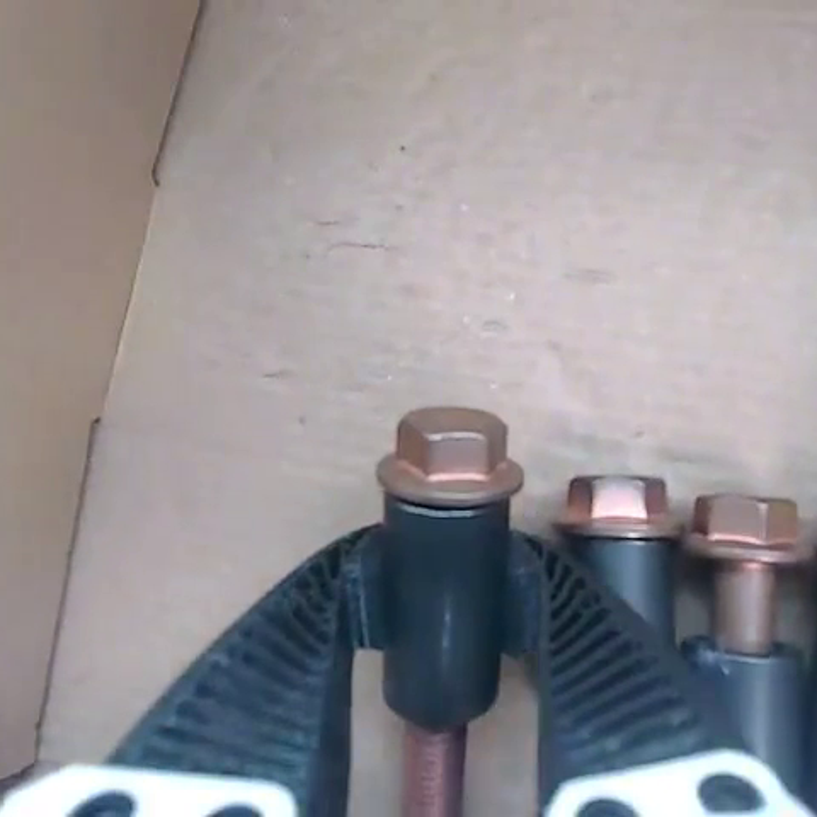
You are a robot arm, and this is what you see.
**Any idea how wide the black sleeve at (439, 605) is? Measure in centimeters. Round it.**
approximately 2 cm

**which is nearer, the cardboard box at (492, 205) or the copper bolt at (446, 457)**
the copper bolt

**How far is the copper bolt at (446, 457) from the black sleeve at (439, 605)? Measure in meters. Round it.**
approximately 0.02 m

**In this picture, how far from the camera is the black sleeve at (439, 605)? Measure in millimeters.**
approximately 111 mm

